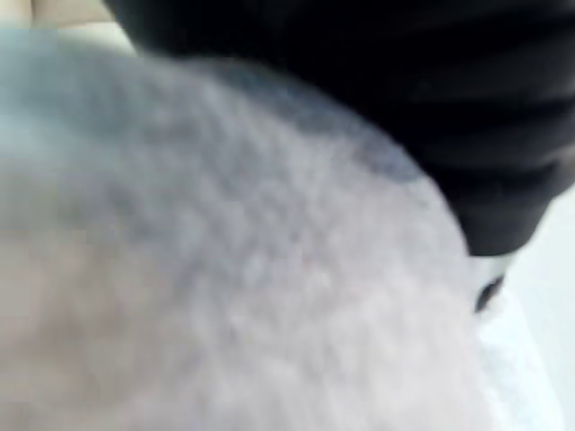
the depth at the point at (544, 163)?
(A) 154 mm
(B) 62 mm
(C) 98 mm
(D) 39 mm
(B)
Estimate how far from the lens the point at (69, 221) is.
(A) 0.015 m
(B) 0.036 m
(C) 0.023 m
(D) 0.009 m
(B)
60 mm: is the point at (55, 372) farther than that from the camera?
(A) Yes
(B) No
(B)
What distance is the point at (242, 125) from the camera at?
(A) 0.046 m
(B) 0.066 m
(A)
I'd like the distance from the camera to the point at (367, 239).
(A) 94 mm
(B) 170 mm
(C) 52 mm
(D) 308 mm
(C)
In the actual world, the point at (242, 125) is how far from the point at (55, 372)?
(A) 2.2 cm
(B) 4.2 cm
(B)
